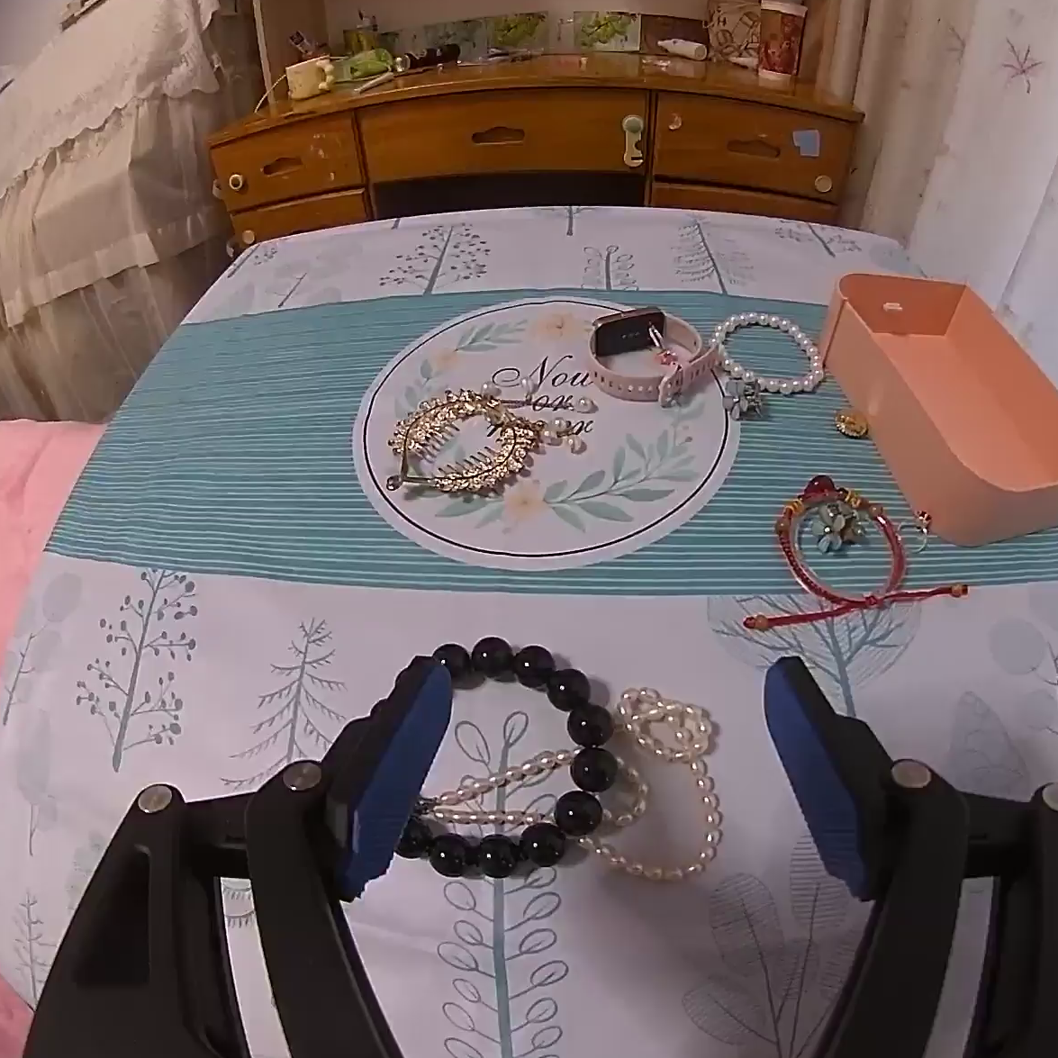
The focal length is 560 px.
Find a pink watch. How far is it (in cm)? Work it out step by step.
Pixel: (651, 325)
Edges: (590, 345), (714, 367)
Size in the image = √((714 − 590)² + (367 − 345)²) = 126 px
Actual size ≈ 7.1 cm
Distance = focal length × actual size ÷ size in the image = 560 × 7.1 ÷ 126 = 31.6 cm
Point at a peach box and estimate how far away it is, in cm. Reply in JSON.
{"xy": [981, 442], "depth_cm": 28.5}
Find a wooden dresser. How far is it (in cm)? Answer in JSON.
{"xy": [556, 130], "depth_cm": 74.2}
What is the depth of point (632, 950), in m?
0.140
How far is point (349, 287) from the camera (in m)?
0.370
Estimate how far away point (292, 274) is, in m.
0.393
